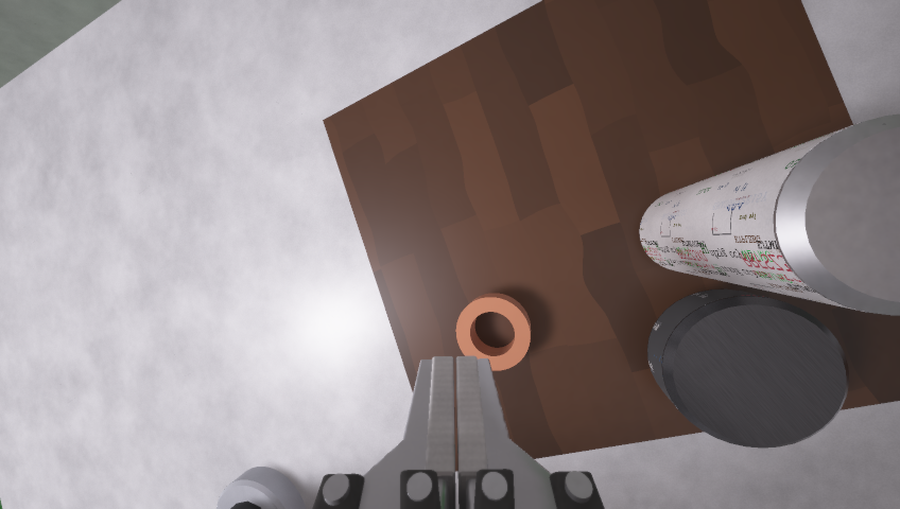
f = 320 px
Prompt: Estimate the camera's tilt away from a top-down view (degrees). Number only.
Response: 16

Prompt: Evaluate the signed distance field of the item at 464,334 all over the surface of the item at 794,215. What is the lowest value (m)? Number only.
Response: 0.089

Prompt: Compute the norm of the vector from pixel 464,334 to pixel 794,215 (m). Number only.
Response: 0.180

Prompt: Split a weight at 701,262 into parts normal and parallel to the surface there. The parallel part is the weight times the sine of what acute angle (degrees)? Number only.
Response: 90

